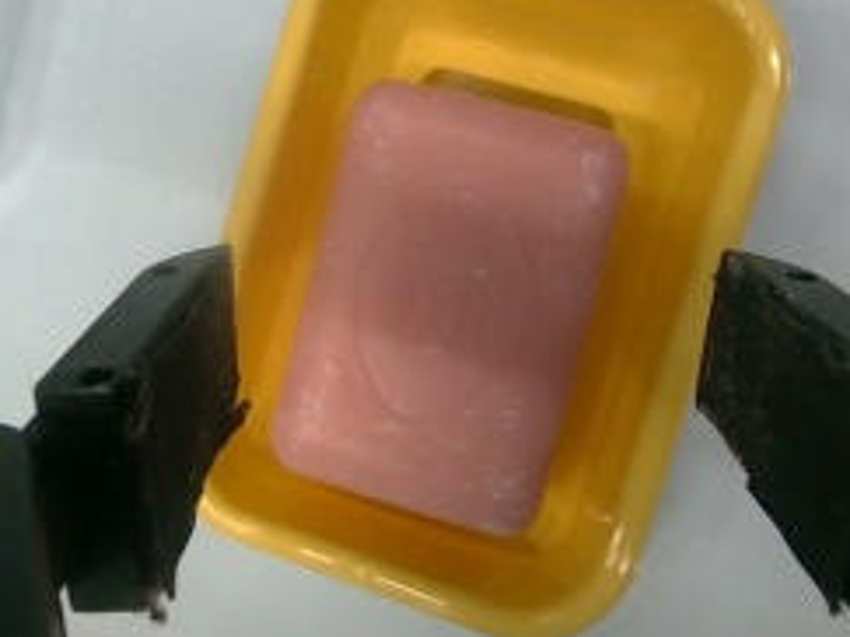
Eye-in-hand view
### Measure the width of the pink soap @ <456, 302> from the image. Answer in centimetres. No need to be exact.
5 cm

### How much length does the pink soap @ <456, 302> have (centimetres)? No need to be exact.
8 cm

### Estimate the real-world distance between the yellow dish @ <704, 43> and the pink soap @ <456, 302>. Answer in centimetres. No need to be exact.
7 cm

